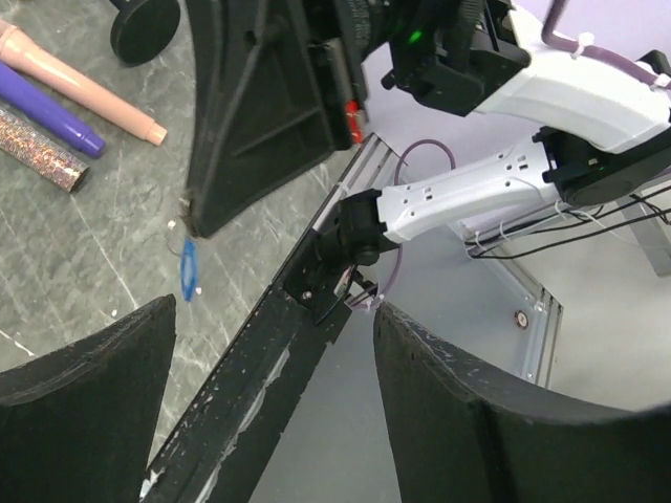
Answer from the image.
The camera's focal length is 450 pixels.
How far apart are the surface at 505,188 and the surface at 276,244 in real space, point to point? Tell me briefly.
Answer:
About 12.5 inches.
The surface at 624,265 further away than the surface at 62,230?
Answer:
Yes
Which is closer: the surface at 112,375, the surface at 496,225? Tell me briefly.
Answer:
That would be the surface at 112,375.
